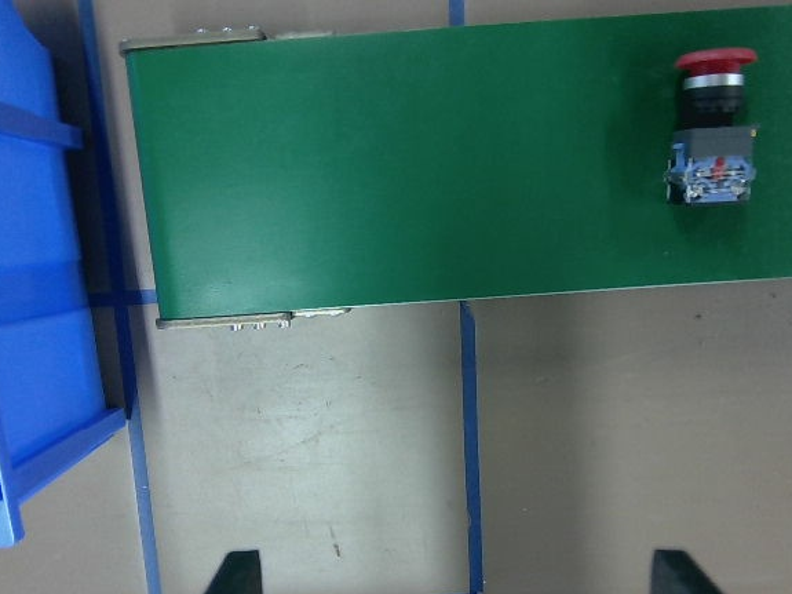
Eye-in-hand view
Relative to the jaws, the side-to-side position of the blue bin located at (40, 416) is 22.9 cm to the left.
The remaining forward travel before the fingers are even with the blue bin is 20.7 cm.
